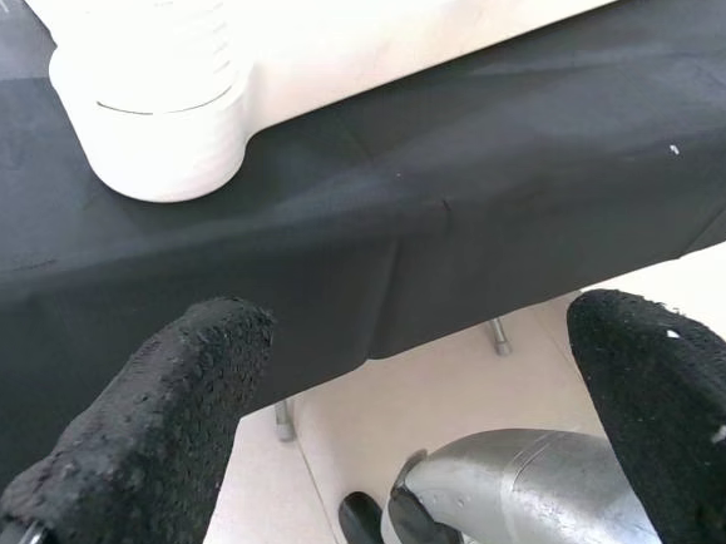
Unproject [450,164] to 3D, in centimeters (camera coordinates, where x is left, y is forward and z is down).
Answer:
(-4.4, 25.4, -5.4)

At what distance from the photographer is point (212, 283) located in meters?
0.219

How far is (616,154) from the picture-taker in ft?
0.901

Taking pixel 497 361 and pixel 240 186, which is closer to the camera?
pixel 240 186

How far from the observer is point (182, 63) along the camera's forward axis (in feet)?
0.553

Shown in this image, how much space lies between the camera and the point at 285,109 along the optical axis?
243mm

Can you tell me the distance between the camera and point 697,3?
1.195 feet

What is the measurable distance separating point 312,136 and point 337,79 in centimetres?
3.0

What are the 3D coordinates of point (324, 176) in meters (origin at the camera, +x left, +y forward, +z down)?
(0.018, 0.239, -0.045)

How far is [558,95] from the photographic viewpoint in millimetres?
292

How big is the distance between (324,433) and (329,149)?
74.4cm

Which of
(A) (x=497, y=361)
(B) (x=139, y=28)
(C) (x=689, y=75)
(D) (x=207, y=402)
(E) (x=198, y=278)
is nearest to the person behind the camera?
(D) (x=207, y=402)

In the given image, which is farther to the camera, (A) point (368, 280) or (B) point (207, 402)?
(A) point (368, 280)

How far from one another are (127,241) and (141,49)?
2.96 inches

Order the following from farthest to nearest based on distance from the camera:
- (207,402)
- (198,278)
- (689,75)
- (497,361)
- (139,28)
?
(497,361)
(689,75)
(198,278)
(139,28)
(207,402)

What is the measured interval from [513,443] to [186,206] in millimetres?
266

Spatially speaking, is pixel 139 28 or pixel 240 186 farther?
pixel 240 186

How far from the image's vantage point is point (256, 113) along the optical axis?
0.235m

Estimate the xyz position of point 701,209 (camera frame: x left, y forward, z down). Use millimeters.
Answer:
(-227, 334, -42)

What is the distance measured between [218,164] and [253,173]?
23 millimetres

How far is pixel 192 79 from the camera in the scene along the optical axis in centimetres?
17.5

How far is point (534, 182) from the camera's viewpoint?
0.261 metres

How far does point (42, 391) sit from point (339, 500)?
28.13 inches
